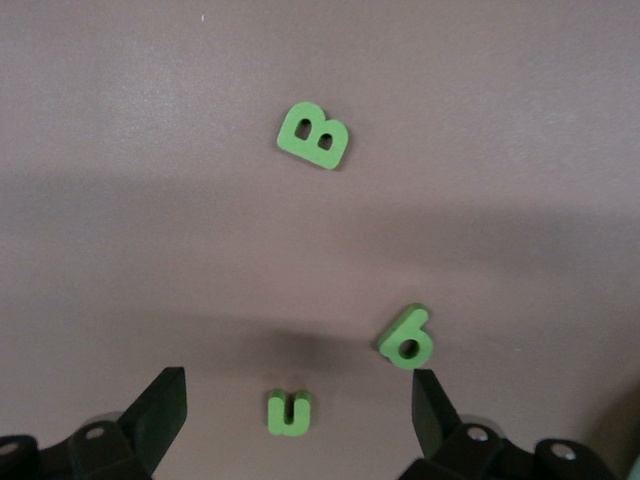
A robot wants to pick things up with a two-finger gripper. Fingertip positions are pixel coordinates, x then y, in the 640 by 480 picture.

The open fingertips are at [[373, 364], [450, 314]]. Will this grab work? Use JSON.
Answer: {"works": true}

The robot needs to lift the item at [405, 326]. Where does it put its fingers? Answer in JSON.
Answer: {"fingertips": [[378, 309], [445, 362]]}

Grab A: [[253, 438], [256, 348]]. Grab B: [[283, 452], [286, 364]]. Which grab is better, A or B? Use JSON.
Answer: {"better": "B", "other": "misses"}

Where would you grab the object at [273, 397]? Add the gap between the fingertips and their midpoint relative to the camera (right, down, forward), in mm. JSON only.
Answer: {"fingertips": [[250, 408], [330, 412]], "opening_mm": 46, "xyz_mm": [-19, 94, 219]}

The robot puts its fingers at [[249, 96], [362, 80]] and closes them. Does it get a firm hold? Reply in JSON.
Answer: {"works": false, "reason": "slips"}

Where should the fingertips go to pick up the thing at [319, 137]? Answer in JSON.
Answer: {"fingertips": [[296, 180], [335, 88]]}

